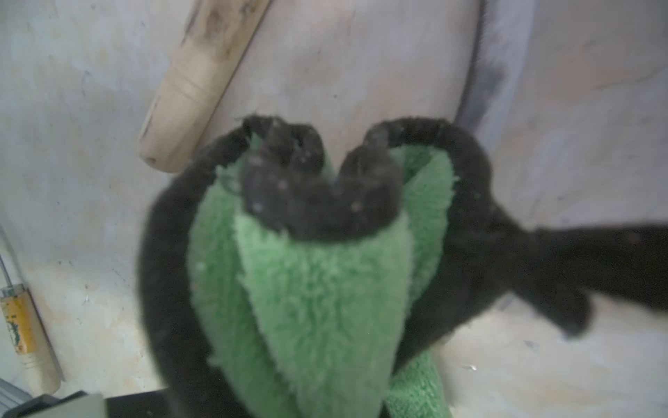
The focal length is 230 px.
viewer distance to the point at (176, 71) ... 4.2 inches
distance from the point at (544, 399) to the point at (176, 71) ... 8.5 inches
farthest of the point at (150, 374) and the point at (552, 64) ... The point at (150, 374)
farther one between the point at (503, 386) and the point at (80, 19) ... The point at (80, 19)
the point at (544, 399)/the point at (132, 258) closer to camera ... The point at (544, 399)
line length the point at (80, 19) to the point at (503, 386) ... 11.8 inches
